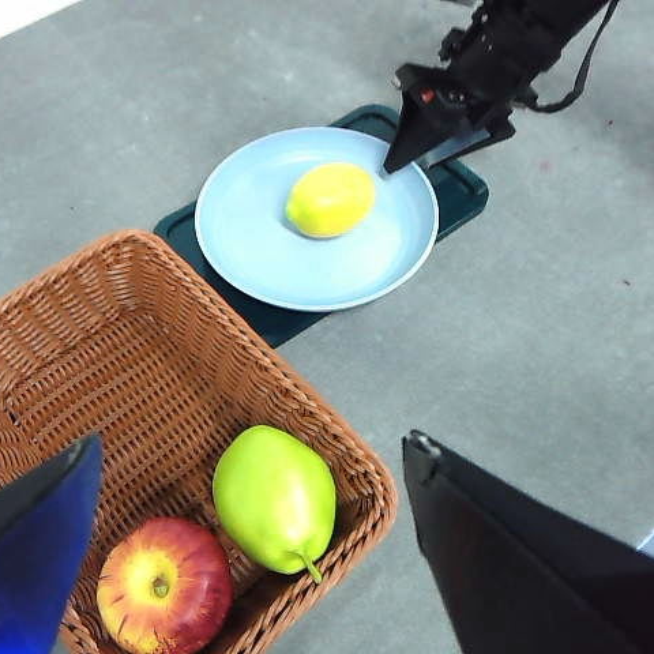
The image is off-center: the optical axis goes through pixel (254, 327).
Please determine the vector pointing from the gripper's fingertips to the lemon, with components in centimetres along the camera axes (x right, y down, z forward).
[6.3, -13.1, 35.9]

